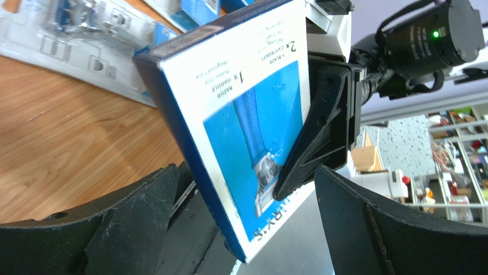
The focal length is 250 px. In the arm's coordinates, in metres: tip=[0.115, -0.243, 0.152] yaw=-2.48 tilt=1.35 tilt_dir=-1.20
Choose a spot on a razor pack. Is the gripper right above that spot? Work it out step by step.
Razor pack: pixel (252, 114)
Going straight down, the gripper lands at: (218, 175)
Offset right in the image ≈ 0.006 m
Offset up in the image ≈ 0.040 m
Image right, in the arm's axes = (cos(yaw), sin(yaw)) = (cos(-2.48), sin(-2.48)) = (-0.789, -0.614)
Image up, in the arm's axes = (-sin(yaw), cos(yaw)) = (0.614, -0.789)
Move = offset right · image right + offset up · image up = 0.006 · (-0.789, -0.614) + 0.040 · (0.614, -0.789) = (0.020, -0.035) m
New position = tip + move = (0.115, -0.243) + (0.020, -0.035) = (0.135, -0.278) m
Length of the move = √(0.020² + (-0.035)²) = 0.040 m
Lined up (within 0.02 m)? 0.040 ≥ 0.02, so no
